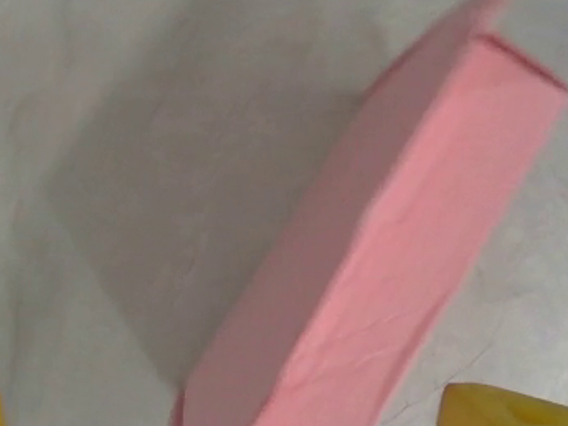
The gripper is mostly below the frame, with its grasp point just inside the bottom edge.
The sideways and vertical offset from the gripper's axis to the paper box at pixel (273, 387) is 1 cm to the right and 3 cm down.
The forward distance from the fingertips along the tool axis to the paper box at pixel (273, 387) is 4 cm.
